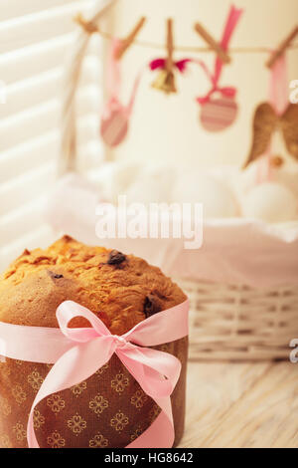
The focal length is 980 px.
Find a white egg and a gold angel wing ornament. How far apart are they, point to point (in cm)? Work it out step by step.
White egg: at (206, 194), depth ≈ 75.6 cm
Gold angel wing ornament: at (261, 130), depth ≈ 75.9 cm
Offset in the image plane ≈ 6.6 cm
Depth offset = 75.9 − 75.6 = 0.3 cm
Total distance = √(offset in the image plane² + depth offset²) = √(6.6² + 0.3²) = 6.6 cm
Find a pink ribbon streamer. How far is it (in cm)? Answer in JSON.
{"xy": [279, 110], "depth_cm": 77.6}
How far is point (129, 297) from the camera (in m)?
0.57
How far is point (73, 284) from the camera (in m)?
0.57
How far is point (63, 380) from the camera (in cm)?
55.4
